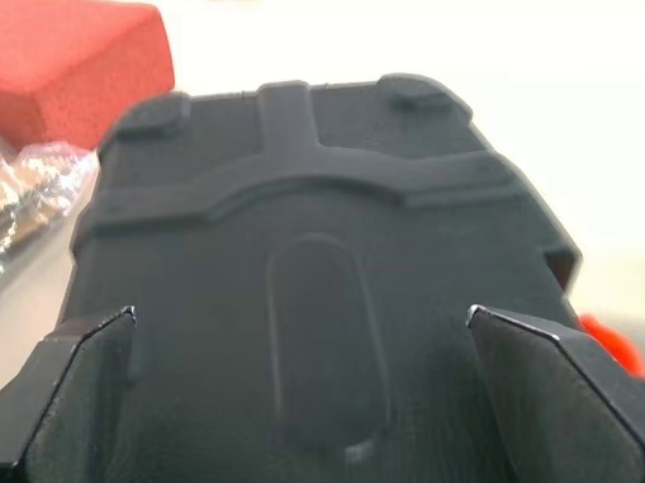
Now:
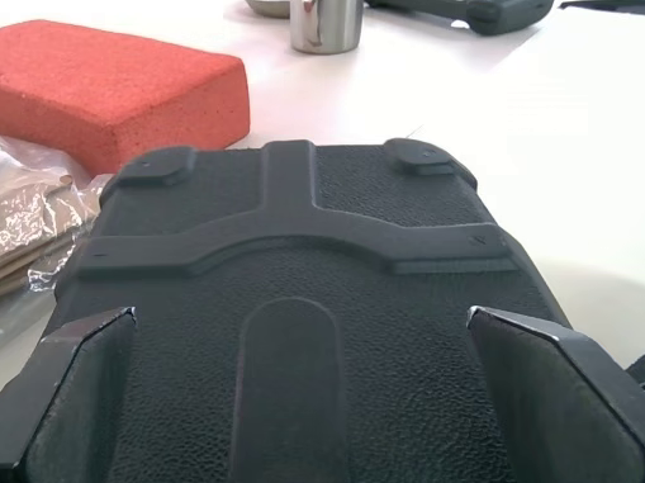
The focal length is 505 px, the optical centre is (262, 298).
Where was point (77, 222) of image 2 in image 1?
[14, 198]
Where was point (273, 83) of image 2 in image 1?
[191, 29]
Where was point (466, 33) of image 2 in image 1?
out of view
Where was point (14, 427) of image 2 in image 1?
on the gripper
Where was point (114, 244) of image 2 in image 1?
moved
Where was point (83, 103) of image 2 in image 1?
out of view
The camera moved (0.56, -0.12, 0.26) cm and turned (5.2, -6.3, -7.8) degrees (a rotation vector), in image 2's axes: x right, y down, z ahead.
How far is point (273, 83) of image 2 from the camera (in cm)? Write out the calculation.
Same point in image 1: (191, 29)
Lens distortion: small
Without the rotation = (191, 29) rotated by (-5.2, 6.3, 7.8) degrees = (281, 83)
Shift in x = 281 - 273 = 8 px, too small to triangulate
Estimated depth ≈ 34.8 cm
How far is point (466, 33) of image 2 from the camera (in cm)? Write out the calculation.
Same point in image 1: out of view, so can't triangulate
Estimated depth ≈ 42.9 cm
